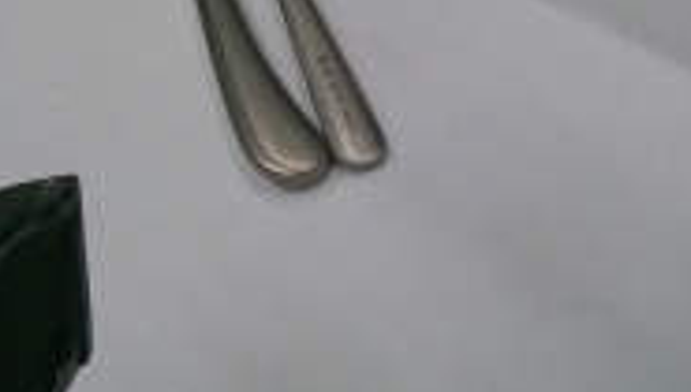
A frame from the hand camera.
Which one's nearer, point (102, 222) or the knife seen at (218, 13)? point (102, 222)
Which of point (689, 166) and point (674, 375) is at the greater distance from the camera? point (689, 166)
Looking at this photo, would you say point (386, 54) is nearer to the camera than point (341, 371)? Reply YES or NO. NO
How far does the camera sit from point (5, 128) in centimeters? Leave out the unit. 22.4
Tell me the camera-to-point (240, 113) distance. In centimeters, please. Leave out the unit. 20.6
